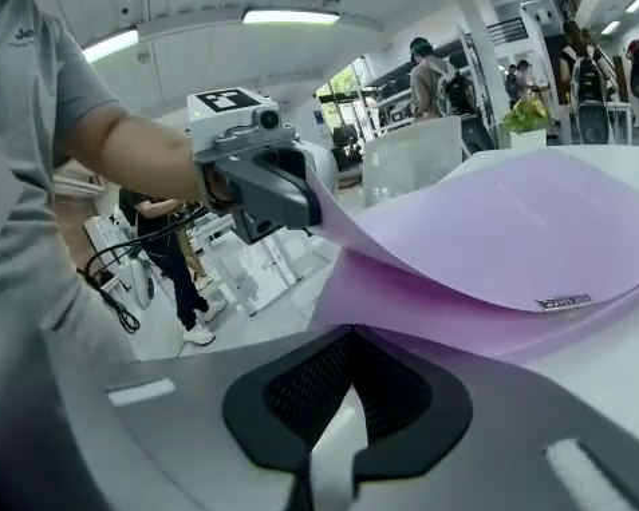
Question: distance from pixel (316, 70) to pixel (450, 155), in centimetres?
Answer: 492.7 centimetres

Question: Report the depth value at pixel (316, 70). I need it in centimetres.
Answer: 348.2 centimetres

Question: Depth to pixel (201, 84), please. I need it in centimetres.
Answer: 252.3 centimetres

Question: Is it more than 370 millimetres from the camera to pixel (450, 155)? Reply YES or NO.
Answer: YES

